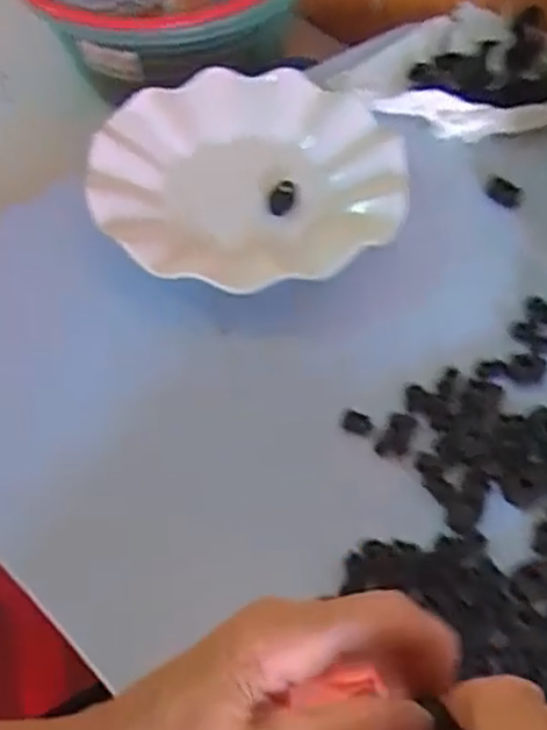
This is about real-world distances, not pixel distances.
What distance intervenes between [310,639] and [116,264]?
28.5cm

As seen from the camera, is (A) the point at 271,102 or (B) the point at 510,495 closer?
(B) the point at 510,495

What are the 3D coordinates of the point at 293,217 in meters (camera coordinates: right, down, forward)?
(0.012, -0.085, 0.474)

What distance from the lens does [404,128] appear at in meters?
0.53

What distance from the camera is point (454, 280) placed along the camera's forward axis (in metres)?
0.43

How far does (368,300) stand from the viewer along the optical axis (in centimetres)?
43.1

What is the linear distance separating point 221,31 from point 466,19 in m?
0.18

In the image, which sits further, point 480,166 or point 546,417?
point 480,166

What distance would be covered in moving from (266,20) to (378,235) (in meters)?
0.25

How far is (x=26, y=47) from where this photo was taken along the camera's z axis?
2.251 feet

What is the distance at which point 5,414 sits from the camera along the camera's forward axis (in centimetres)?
60.3

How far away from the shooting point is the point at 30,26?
0.67 m

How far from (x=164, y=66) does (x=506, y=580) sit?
0.47m

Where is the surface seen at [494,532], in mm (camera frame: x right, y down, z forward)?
(101, 77, 351)

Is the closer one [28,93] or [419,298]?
[419,298]

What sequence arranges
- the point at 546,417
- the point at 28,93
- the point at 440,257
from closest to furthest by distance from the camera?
the point at 546,417 → the point at 440,257 → the point at 28,93

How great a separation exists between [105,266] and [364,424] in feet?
0.63

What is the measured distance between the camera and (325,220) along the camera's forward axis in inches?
18.31

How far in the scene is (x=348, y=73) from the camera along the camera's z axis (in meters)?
0.57

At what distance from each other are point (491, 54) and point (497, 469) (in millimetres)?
316

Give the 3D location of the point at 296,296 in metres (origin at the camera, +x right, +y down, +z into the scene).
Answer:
(0.013, -0.035, 0.427)

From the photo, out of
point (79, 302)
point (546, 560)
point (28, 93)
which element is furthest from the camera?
point (28, 93)

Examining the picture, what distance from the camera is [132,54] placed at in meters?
0.62
